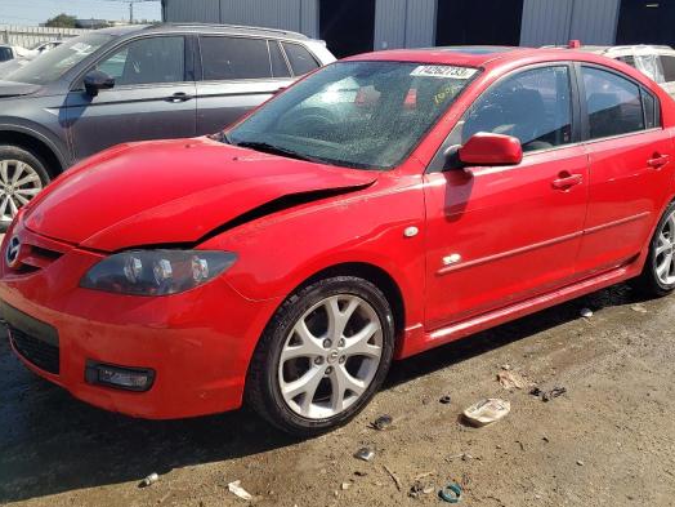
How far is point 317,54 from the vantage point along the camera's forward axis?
285 inches

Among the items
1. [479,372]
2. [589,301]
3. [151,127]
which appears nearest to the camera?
[479,372]

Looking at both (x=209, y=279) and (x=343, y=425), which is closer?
(x=209, y=279)

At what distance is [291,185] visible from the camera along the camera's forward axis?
2797mm

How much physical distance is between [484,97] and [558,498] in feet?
6.15

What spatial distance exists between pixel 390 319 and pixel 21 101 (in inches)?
171

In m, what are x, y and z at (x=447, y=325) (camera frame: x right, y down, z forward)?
(0.54, 0.35, 3.32)

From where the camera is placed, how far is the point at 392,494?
101 inches

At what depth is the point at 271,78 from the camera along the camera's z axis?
6.92 m

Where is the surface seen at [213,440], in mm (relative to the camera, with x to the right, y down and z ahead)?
(-528, 794, 2892)

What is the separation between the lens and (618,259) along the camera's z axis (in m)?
4.17

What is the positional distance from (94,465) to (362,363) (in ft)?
3.88

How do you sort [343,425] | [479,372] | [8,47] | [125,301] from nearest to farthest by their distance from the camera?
1. [125,301]
2. [343,425]
3. [479,372]
4. [8,47]

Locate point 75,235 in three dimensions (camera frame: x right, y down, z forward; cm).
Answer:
(-103, -7, 268)

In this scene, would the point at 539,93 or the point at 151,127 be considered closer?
the point at 539,93

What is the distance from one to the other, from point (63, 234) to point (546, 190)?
2.34 m

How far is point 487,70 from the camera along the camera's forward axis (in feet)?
11.2

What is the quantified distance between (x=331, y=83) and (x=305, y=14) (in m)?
26.1

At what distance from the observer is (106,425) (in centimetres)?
298

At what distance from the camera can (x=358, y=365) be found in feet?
10.1

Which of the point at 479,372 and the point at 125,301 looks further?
the point at 479,372

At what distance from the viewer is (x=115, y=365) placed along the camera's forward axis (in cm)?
251

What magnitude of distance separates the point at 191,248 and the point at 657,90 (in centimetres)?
335
